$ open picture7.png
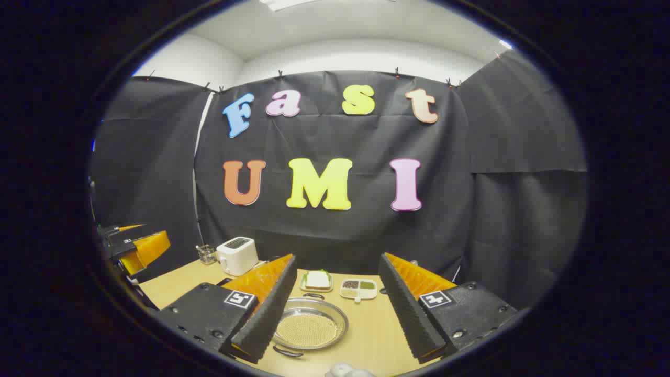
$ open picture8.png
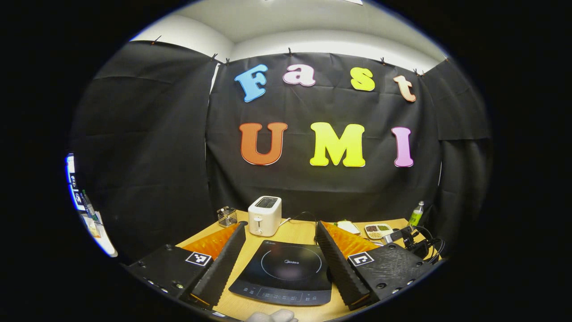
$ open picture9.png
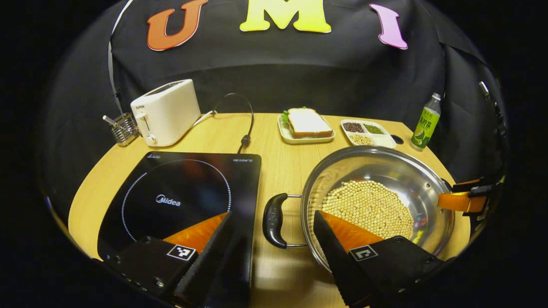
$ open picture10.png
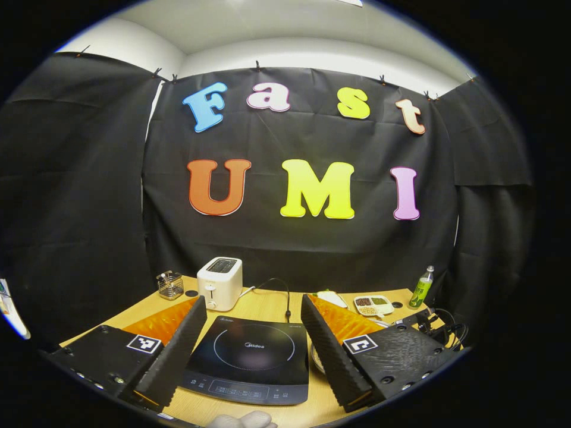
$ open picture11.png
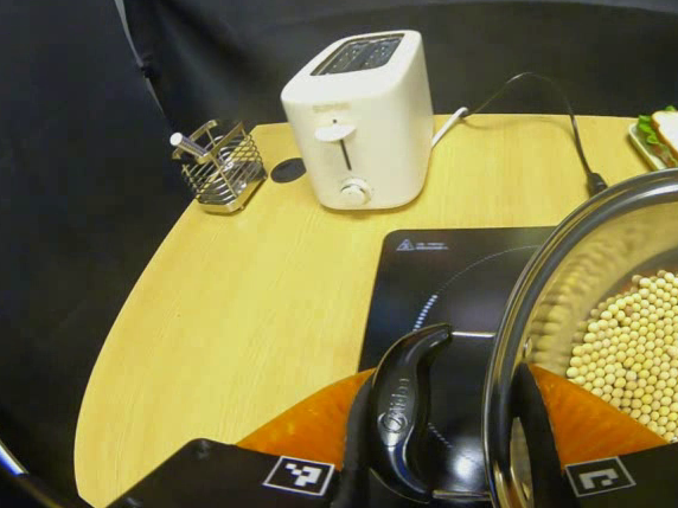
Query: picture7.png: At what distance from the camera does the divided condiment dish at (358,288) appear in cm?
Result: 62.4 cm.
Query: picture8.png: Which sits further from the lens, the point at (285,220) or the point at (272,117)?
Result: That's the point at (272,117).
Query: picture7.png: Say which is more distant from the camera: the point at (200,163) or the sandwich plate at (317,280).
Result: The point at (200,163), I'd say.
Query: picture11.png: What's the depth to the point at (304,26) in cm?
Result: 49.5 cm.
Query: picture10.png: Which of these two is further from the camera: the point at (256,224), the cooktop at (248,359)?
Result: The point at (256,224) sits farther back.
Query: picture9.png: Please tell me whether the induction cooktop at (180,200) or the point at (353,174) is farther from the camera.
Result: The point at (353,174) is the more distant one.
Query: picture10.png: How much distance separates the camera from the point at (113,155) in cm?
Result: The depth is 54.7 cm.
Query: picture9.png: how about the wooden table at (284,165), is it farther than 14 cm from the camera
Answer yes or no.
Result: Yes.
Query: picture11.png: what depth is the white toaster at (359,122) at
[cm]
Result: The white toaster at (359,122) sits about 30.2 cm away.
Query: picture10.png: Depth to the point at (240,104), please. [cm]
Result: I'd estimate 79.2 cm.
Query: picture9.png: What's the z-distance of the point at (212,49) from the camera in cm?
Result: Estimated at 42.9 cm.
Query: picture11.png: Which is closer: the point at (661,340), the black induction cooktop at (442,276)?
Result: That's the point at (661,340).
